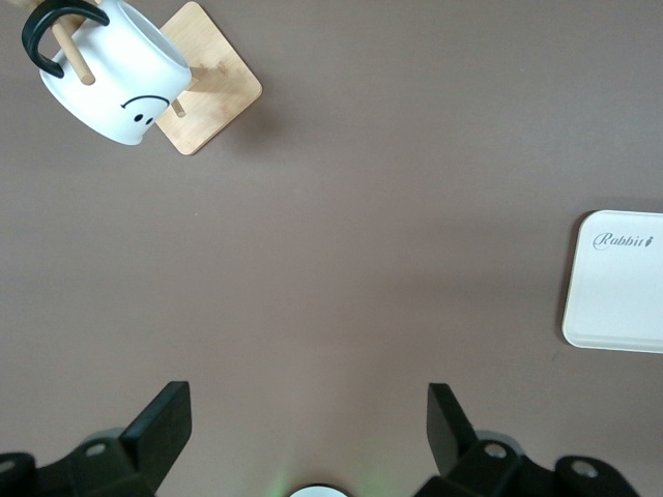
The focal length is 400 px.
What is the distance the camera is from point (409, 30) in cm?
57.2

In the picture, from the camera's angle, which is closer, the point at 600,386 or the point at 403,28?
the point at 403,28

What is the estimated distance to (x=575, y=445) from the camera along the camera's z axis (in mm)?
682

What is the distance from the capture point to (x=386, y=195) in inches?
24.35

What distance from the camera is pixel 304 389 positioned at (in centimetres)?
68.7

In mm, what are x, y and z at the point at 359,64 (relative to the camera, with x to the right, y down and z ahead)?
(37, -275, 585)

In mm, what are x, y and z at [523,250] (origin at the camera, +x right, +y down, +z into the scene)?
(294, -5, 623)

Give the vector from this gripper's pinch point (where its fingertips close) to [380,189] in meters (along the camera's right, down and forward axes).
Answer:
(0.081, -0.159, 0.453)

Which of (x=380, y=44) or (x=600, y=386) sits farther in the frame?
(x=600, y=386)

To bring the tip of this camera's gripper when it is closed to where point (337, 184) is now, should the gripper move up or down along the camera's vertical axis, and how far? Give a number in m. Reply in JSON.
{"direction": "up", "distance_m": 0.167}

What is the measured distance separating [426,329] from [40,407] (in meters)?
0.701

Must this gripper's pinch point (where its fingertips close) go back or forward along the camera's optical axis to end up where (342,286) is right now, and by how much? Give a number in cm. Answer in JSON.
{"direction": "forward", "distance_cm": 48.5}

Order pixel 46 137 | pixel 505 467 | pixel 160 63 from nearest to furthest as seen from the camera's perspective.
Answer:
pixel 505 467 < pixel 160 63 < pixel 46 137

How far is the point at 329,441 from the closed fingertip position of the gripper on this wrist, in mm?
604

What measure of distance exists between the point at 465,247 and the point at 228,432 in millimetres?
519

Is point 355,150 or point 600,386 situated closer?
point 355,150

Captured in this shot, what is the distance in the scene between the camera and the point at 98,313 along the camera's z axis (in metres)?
0.679

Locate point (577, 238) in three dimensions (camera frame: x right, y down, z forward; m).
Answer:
(0.373, -0.022, 0.612)

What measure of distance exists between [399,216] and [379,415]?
34.4 centimetres

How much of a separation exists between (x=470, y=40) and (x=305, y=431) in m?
0.678

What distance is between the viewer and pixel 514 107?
0.585 m

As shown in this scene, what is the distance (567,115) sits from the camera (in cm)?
58.3

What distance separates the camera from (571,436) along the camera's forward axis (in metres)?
0.679

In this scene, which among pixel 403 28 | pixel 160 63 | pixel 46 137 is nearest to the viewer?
pixel 160 63

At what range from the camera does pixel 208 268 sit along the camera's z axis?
655 millimetres

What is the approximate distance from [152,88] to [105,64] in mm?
38

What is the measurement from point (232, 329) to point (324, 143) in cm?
34.0
